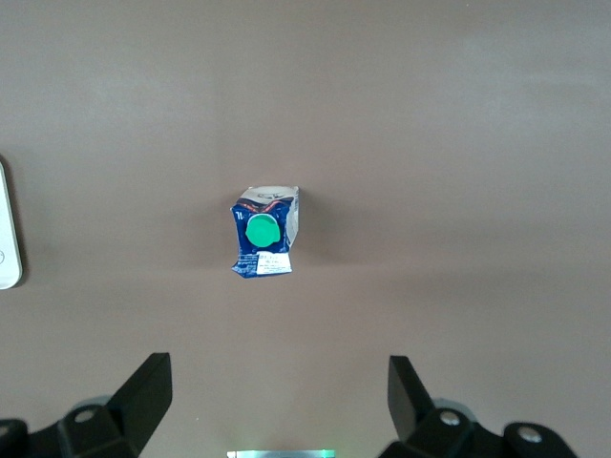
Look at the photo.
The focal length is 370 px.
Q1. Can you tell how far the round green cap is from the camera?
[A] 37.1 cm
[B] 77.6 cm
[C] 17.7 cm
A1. A

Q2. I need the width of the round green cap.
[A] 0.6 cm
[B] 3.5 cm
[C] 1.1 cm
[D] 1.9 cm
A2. B

